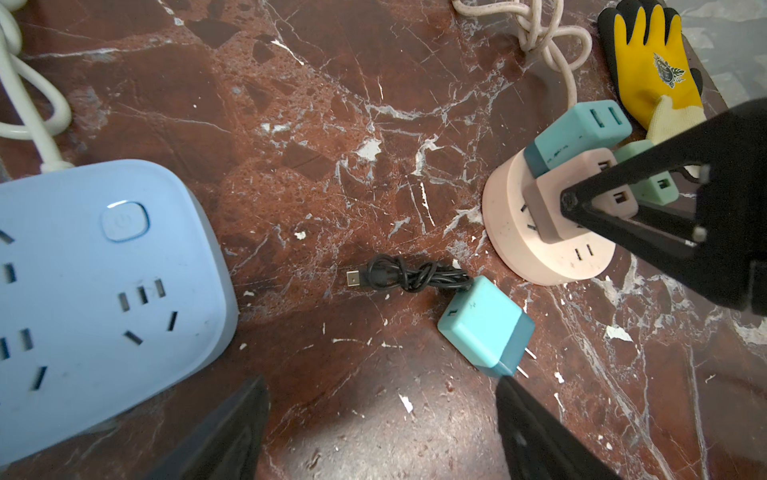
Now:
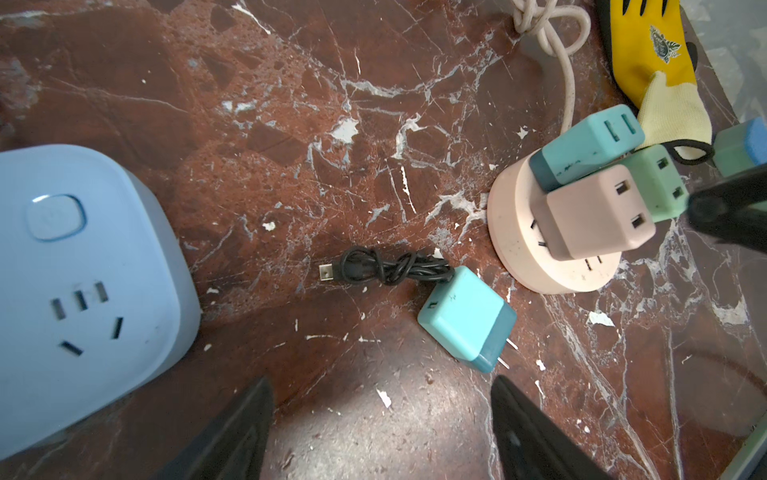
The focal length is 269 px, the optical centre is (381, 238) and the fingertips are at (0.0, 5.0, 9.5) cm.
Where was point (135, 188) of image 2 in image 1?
[190, 197]
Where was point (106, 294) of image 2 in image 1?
[164, 290]
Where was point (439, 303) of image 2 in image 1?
[459, 310]
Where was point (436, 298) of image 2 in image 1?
[456, 306]
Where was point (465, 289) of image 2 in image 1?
[484, 297]
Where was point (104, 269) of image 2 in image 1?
[162, 267]
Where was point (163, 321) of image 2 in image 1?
[212, 316]
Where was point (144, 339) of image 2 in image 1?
[195, 332]
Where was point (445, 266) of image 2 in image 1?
[464, 275]
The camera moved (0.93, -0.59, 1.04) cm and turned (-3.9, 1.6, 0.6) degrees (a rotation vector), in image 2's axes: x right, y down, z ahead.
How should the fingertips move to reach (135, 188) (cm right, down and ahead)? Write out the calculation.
Same point in image 1: (190, 197)
Lens distortion: small
With the camera's turn undone = (190, 197) rotated by (3.9, -1.6, -0.6) degrees = (175, 179)
Shift in x = 175 - 135 = 40 px
Pixels from centre = 175 - 381 = -206 px
Depth = (focal length * move right - pixels from centre * move ahead) / shift = (269 * 0.93 - (-206) * 1.04) / 40 = (250.17 - (-214.24)) / 40 = 464.41 / 40 = 11.6 cm
Right of the camera = (x - centre x) * depth / focal length = (135 - 381) * 11.6 / 269 = -10.6 cm
Down from the camera = (y - centre y) * depth / focal length = (188 - 238) * 11.6 / 269 = -2.2 cm
Offset = (right, down, depth) - fingertips = (-10.6, -2.2, 11.6) - (0.0, 5.0, 9.5) = (-10.6, -7.2, 2.1) cm
Is that point where the fingertips would close? no
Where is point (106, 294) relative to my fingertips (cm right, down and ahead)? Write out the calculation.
Same point in image 1: (164, 290)
Lens distortion: small
With the camera's turn undone = (164, 290) rotated by (3.9, -1.6, -0.6) degrees = (154, 275)
Shift in x = 154 - 106 = 48 px
Pixels from centre = 154 - 381 = -227 px
Depth = (focal length * move right - pixels from centre * move ahead) / shift = (269 * 0.93 - (-227) * 1.04) / 48 = (250.17 - (-236.08)) / 48 = 486.25 / 48 = 10.1 cm
Right of the camera ≈ -10.3 cm
Down from the camera ≈ 1.9 cm
Offset = (right, down, depth) - fingertips = (-10.3, 1.9, 10.1) - (0.0, 5.0, 9.5) = (-10.3, -3.1, 0.6) cm
Is that point where the fingertips would close? no
